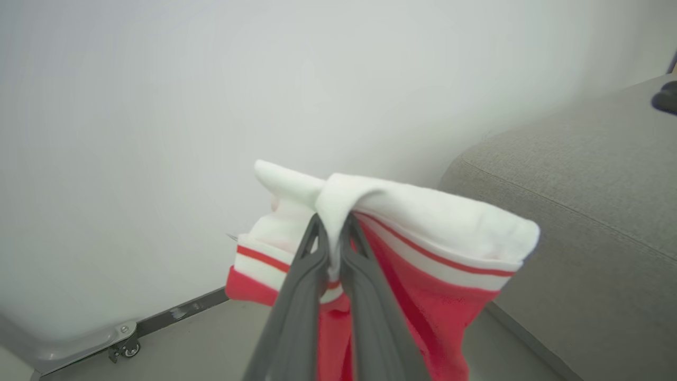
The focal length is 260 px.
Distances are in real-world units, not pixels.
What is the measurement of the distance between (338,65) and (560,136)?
0.450m

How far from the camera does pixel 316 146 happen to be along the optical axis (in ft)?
2.044

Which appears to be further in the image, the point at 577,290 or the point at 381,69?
the point at 381,69

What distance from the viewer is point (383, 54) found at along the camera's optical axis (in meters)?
0.584

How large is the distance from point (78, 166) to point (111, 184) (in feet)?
0.193

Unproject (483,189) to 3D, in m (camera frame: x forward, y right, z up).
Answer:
(0.446, 0.251, 0.022)

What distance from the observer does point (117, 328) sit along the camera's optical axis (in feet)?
1.918

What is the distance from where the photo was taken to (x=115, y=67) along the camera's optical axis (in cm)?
40.7

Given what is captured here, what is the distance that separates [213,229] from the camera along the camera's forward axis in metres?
0.611

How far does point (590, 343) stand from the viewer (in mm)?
332

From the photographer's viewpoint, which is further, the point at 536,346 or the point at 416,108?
the point at 416,108

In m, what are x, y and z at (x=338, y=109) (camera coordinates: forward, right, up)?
(0.604, -0.002, 0.217)

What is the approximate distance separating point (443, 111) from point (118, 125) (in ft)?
2.510

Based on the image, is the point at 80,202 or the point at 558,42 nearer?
the point at 80,202

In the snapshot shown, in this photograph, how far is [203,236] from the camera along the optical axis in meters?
0.607

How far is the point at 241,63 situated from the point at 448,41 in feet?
1.659

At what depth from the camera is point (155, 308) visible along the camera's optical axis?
2.072 ft
